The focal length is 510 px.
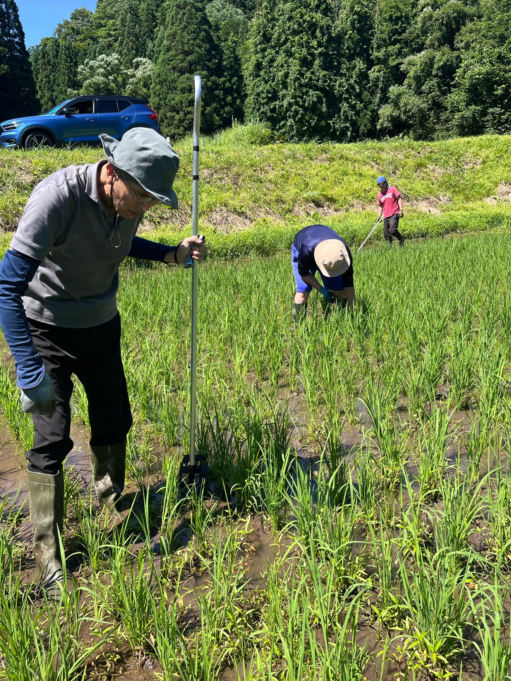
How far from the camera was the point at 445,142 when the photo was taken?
1721cm

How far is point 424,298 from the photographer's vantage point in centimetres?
420

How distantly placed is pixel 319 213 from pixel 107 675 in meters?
11.8

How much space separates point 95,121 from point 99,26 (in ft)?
147

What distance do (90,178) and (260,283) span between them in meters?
3.39

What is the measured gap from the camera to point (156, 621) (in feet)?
4.54

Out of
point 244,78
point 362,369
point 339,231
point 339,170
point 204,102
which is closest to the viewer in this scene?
point 362,369

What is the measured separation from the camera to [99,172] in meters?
1.70

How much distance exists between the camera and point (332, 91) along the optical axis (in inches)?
913

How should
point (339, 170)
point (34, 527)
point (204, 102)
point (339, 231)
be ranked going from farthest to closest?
point (204, 102) > point (339, 170) > point (339, 231) > point (34, 527)

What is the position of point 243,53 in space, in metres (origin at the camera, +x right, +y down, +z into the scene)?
(-0.77, -18.98, 33.18)

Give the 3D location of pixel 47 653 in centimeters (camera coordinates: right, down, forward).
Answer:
(-51, 77, 131)

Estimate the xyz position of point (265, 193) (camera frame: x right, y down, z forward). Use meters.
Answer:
(0.25, -3.48, 12.01)

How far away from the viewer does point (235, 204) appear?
36.4 ft

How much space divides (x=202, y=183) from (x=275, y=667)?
11.2m

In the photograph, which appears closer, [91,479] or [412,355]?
[91,479]

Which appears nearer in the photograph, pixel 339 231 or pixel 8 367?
pixel 8 367

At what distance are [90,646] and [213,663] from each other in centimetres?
38

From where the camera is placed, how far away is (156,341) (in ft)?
12.1

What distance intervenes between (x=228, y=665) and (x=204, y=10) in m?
31.7

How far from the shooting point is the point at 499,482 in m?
1.86

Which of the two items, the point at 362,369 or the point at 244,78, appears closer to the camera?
the point at 362,369

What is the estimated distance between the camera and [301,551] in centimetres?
185
